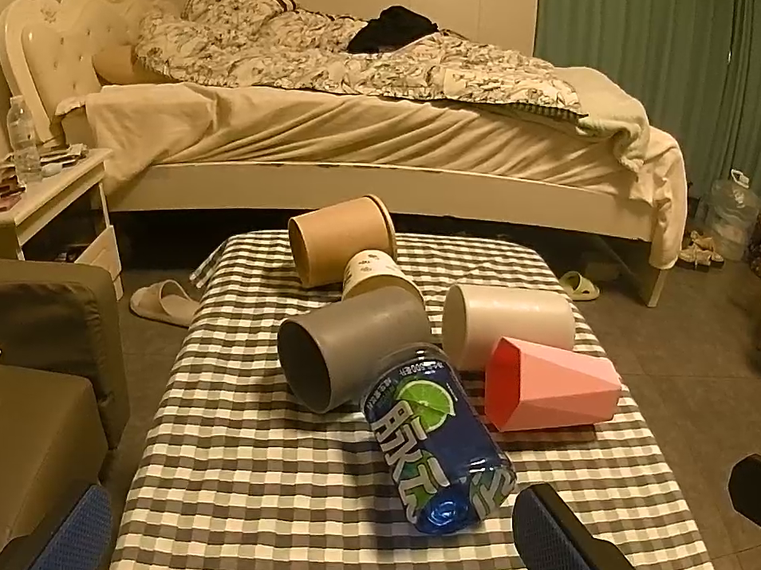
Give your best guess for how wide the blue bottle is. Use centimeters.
5.8cm
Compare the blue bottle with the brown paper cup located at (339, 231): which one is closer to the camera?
the blue bottle
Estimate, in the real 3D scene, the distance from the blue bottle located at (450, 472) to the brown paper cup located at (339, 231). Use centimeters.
27.8cm
